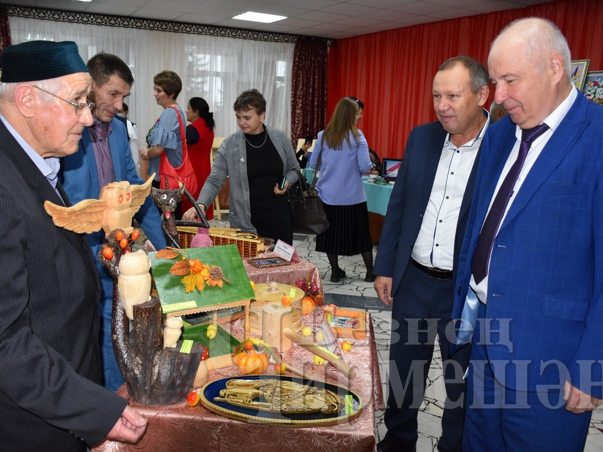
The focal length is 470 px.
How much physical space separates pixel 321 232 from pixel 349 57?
6599mm

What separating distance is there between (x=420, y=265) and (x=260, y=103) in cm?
162

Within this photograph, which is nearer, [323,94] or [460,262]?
[460,262]

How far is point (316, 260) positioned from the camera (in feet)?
18.2

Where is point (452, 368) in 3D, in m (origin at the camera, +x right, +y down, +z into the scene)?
(0.64, 0.60, 1.98)

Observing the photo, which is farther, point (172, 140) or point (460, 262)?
point (172, 140)

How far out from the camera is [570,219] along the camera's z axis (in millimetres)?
1323

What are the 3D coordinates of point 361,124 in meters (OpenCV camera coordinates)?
(1.21, -2.04, 9.40)

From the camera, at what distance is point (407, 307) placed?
6.80ft

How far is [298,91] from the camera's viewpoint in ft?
31.3

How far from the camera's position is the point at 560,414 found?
1391 millimetres

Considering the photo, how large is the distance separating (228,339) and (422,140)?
1168mm

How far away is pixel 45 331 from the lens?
1059 millimetres

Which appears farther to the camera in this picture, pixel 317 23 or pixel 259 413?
pixel 317 23

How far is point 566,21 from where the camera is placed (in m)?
6.02

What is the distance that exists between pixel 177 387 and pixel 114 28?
26.4 ft

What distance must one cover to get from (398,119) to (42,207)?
8.08 metres

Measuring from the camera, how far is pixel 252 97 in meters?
3.01

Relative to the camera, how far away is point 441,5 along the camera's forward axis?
21.3 feet

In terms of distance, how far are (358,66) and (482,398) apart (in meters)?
8.58

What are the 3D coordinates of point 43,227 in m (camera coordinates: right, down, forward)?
(-0.57, 0.00, 1.03)

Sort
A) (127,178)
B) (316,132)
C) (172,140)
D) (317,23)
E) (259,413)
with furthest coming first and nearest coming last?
1. (316,132)
2. (317,23)
3. (172,140)
4. (127,178)
5. (259,413)

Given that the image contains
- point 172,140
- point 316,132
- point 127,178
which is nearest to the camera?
point 127,178
